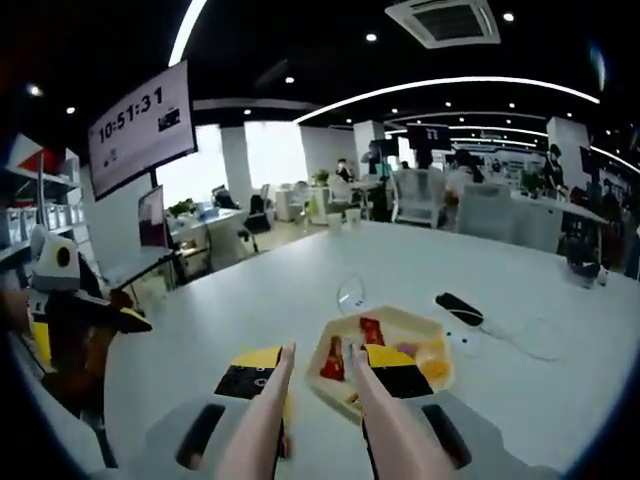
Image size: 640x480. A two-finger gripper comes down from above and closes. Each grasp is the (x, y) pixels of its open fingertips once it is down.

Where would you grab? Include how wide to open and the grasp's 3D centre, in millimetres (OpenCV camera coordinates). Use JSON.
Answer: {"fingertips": [[445, 319], [466, 301]], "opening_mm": 85, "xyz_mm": [265, 124, 349]}

